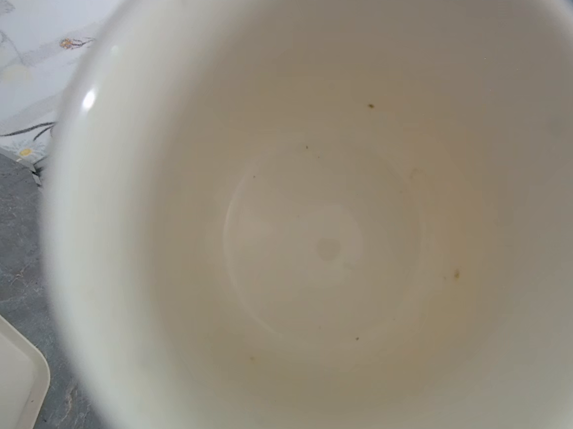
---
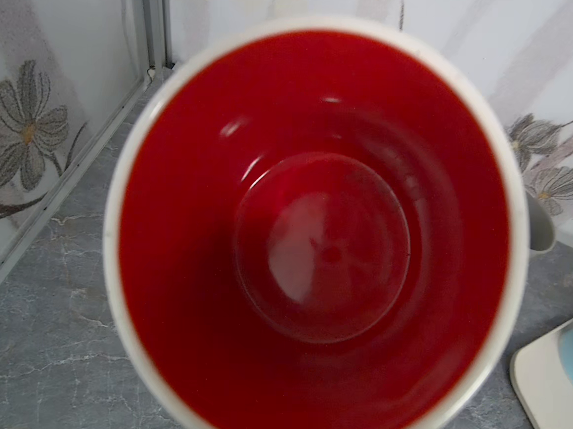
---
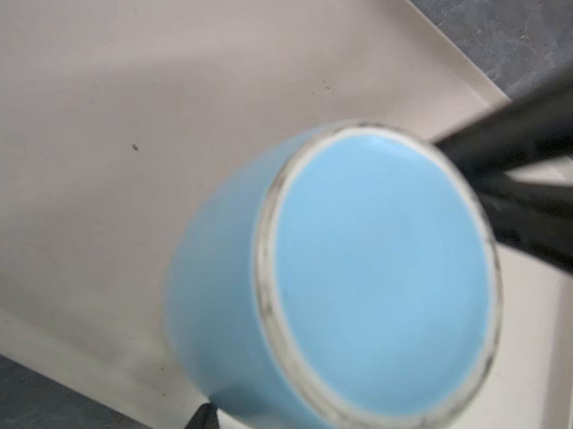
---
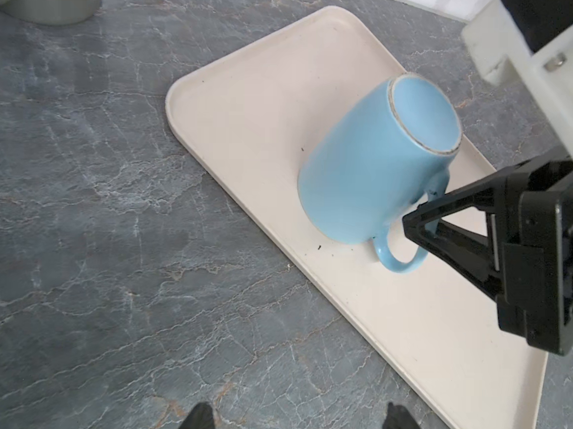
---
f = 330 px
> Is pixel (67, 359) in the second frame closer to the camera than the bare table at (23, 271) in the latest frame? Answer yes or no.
No
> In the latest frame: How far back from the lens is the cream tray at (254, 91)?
Approximately 292 mm
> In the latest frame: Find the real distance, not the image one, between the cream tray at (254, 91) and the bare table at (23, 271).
Approximately 203 mm
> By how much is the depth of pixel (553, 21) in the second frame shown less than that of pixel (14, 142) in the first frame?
324 mm
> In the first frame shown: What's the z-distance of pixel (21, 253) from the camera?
Approximately 526 mm
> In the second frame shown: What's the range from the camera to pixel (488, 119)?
Approximately 65 mm
